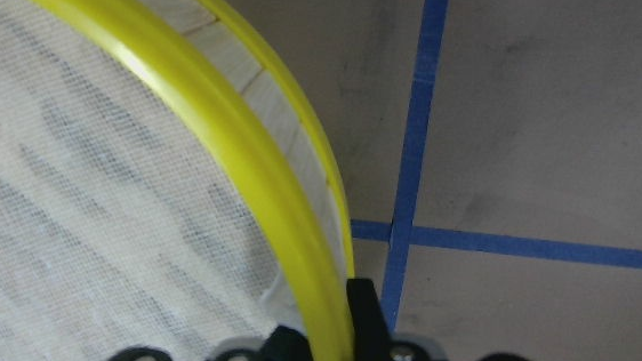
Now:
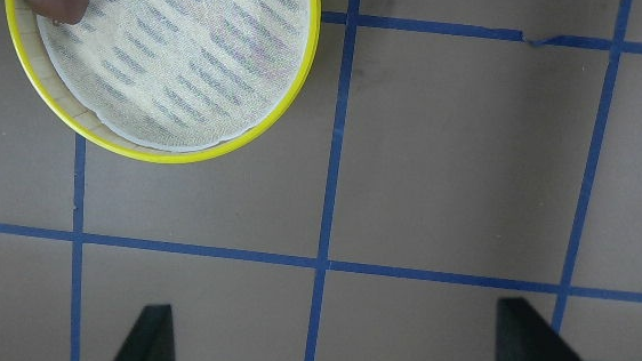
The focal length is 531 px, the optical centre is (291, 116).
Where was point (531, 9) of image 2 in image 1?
out of view
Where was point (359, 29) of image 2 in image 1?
[413, 249]
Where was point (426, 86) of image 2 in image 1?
[530, 342]
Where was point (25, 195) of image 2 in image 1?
out of view
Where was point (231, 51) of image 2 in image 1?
out of view
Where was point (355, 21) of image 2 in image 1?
[407, 237]
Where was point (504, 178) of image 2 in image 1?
out of view
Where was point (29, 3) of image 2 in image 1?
out of view
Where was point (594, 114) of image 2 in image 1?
out of view
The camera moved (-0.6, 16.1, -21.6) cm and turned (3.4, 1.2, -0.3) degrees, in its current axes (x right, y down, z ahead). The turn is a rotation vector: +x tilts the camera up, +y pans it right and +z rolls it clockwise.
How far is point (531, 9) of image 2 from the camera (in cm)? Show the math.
Match in image 1: out of view, so can't triangulate
Depth by eye: about 46.8 cm
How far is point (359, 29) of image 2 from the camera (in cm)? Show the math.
Match in image 1: (413, 249)
Lens distortion: small
With the camera's turn undone = (413, 249) rotated by (-3.4, -1.2, 0.3) degrees = (403, 283)
Shift in y = 283 - 29 = 254 px
Pixels from centre = 283 - 116 = 167 px
Depth = (focal length * move down - pixels from centre * move ahead) / shift = (531 * 16.1 - 167 * (-21.6)) / 254 = (8549.1 - (-3607.2)) / 254 = 12156.3 / 254 = 47.9 cm
